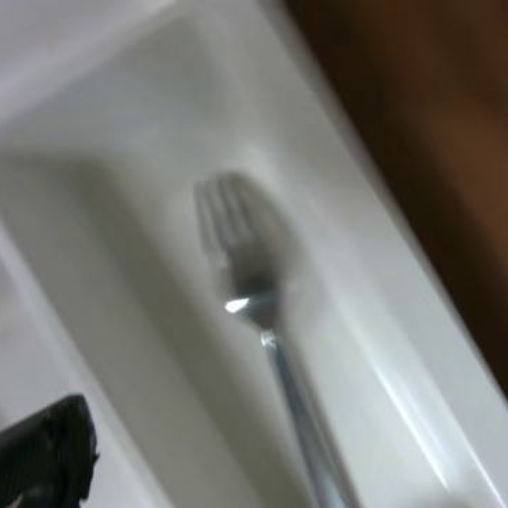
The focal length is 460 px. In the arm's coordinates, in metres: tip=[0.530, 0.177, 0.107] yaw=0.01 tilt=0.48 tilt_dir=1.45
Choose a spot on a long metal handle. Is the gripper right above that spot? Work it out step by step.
Long metal handle: pixel (322, 477)
Where the gripper would land: (297, 341)
Offset right in the picture ≈ 0.012 m
Offset up in the picture ≈ -0.061 m
Picture right, in the arm's axes = (cos(yaw), sin(yaw)) = (cos(0.01), sin(0.01)) = (1.000, 0.010)
Picture up, in the arm's axes = (-sin(yaw), cos(yaw)) = (-0.010, 1.000)
Move = offset right × picture right + offset up × picture up = 0.012 × (1.000, 0.010) + (-0.061) × (-0.010, 1.000) = (0.013, -0.061) m
Target = tip + move = (0.530, 0.177) + (0.013, -0.061) = (0.543, 0.116) m
Distance to move = √(0.013² + (-0.061)²) = 0.062 m
Lined up (within 0.02 m)? 0.062 ≥ 0.02, so no
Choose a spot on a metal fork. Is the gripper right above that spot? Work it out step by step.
Metal fork: pixel (230, 237)
Where the gripper would land: (297, 341)
Offset right in the picture ≈ -0.030 m
Offset up in the picture ≈ 0.046 m
Picture right, in the arm's axes = (cos(yaw), sin(yaw)) = (cos(0.01), sin(0.01)) = (1.000, 0.010)
Picture up, in the arm's axes = (-sin(yaw), cos(yaw)) = (-0.010, 1.000)
Move = offset right × picture right + offset up × picture up = -0.030 × (1.000, 0.010) + 0.046 × (-0.010, 1.000) = (-0.030, 0.046) m
Target = tip + move = (0.530, 0.177) + (-0.030, 0.046) = (0.500, 0.223) m
Distance to move = √((-0.030)² + 0.046²) = 0.055 m
Lined up (within 0.02 m)? 0.055 ≥ 0.02, so no
